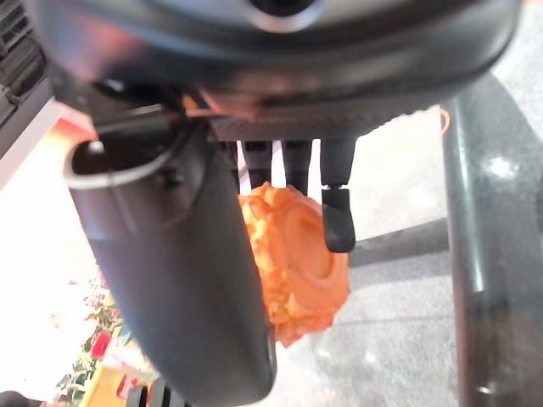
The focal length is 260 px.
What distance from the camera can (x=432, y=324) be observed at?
1.578 feet

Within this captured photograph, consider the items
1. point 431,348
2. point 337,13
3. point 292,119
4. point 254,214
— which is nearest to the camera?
point 337,13

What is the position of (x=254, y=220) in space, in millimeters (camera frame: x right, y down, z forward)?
(-8, 4, 118)

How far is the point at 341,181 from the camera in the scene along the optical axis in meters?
0.12

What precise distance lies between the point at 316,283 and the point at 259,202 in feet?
0.15

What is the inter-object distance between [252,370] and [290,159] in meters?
0.09

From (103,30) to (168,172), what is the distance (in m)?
0.02

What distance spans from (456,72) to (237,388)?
0.09 m

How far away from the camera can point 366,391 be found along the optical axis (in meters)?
0.54

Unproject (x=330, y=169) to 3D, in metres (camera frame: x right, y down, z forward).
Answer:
(0.027, -0.020, 0.119)

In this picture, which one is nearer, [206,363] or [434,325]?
[206,363]

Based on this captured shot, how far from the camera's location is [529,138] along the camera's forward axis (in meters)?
0.17

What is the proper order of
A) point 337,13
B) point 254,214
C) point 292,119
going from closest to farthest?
point 337,13, point 292,119, point 254,214

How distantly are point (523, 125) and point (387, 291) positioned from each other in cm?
47.9

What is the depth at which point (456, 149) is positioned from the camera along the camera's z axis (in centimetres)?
22.8

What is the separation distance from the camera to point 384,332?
1.816 feet

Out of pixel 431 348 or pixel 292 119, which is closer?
pixel 292 119

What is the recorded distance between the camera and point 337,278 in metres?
0.13

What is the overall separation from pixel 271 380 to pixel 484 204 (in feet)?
0.64

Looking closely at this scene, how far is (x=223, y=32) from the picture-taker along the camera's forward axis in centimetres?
4.0

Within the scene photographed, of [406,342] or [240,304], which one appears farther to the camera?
[406,342]

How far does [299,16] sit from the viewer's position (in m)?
0.04

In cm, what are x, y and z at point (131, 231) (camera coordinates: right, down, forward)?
(-2.5, 0.3, 4.5)
